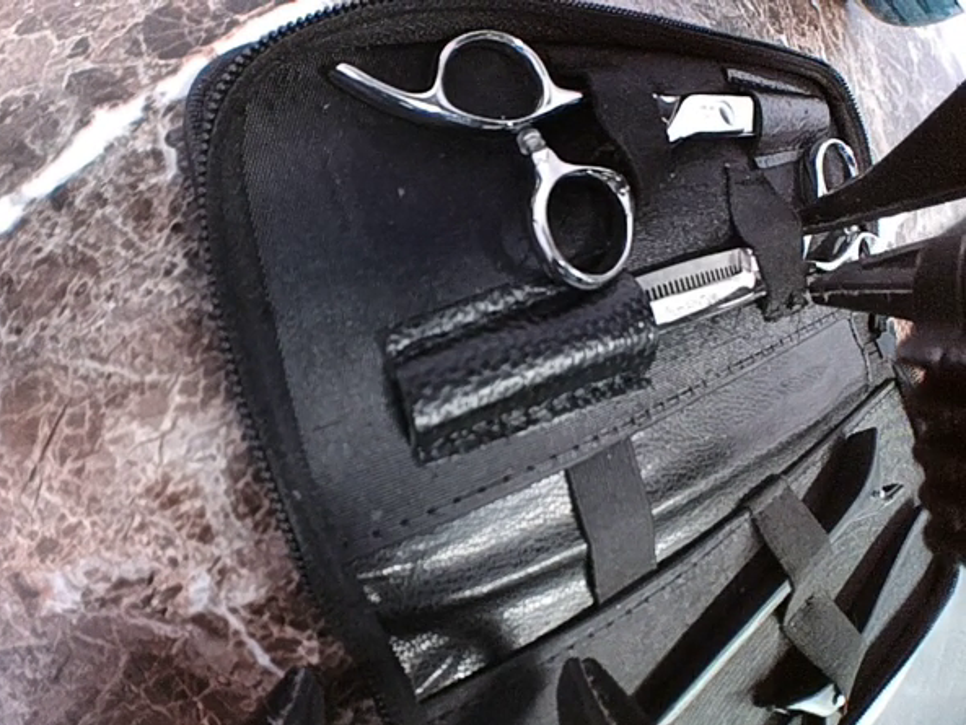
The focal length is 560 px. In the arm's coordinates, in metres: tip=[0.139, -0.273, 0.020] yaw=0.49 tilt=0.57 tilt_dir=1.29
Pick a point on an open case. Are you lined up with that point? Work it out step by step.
Open case: pixel (235, 326)
Where the gripper would land: (439, 683)
Gap right in the picture ≈ -0.032 m
Gap up in the picture ≈ 0.065 m
Picture right, in the arm's axes = (cos(yaw), sin(yaw)) = (cos(0.49), sin(0.49)) = (0.882, 0.471)
Picture up, in the arm's axes = (-sin(yaw), cos(yaw)) = (-0.471, 0.882)
Move = gap right * picture right + gap up * picture up = -0.032 * (0.882, 0.471) + 0.065 * (-0.471, 0.882) = (-0.059, 0.042) m
New position = tip + move = (0.139, -0.273) + (-0.059, 0.042) = (0.080, -0.231) m
Distance to move = sqrt((-0.059)^2 + 0.042^2) = 0.072 m
Lined up (within 0.02 m)? 0.072 >= 0.02, so no
